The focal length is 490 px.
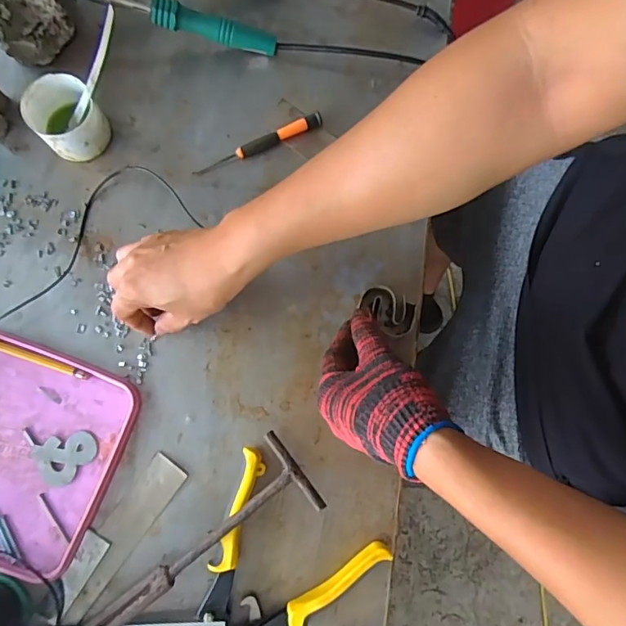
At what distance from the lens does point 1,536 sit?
440 mm

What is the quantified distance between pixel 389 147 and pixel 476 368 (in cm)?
28.1

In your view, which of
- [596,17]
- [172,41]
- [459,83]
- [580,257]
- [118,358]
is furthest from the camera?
[172,41]

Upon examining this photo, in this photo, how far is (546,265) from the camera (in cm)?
45.7

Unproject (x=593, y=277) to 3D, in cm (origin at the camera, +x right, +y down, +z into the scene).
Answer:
(24.2, -3.0, 41.9)

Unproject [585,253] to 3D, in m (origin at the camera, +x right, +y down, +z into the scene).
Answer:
(0.240, -0.053, 0.429)

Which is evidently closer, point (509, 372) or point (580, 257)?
point (580, 257)

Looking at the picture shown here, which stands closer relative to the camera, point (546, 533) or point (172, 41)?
point (546, 533)

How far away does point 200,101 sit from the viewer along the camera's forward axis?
530 mm

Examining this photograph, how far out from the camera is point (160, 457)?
460 mm

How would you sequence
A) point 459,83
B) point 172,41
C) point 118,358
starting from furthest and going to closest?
point 172,41 > point 118,358 > point 459,83

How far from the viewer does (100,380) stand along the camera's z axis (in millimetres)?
467

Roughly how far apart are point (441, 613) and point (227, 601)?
915 mm

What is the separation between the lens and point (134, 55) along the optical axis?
1.810 ft

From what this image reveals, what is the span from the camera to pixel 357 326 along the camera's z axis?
42.2 centimetres

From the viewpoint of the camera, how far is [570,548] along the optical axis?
291mm

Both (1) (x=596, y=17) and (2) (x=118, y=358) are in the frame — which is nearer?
(1) (x=596, y=17)

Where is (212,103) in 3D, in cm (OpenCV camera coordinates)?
(-10.9, -22.7, 53.1)

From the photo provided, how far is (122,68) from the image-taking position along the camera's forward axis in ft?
1.781

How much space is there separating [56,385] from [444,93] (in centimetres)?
41.8

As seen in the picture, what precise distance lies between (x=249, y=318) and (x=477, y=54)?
11.76 inches

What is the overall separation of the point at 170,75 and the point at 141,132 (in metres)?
0.078

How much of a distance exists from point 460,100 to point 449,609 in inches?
47.11
